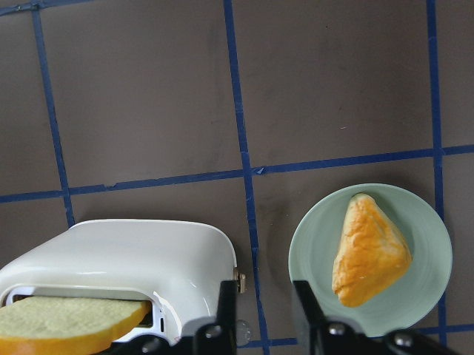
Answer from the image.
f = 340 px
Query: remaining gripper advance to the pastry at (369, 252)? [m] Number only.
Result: 0.234
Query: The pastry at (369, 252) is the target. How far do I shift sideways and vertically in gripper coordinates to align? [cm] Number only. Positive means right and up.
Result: (14.0, -5.1)
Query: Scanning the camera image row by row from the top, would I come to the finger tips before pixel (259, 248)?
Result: no
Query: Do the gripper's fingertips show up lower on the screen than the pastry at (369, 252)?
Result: yes
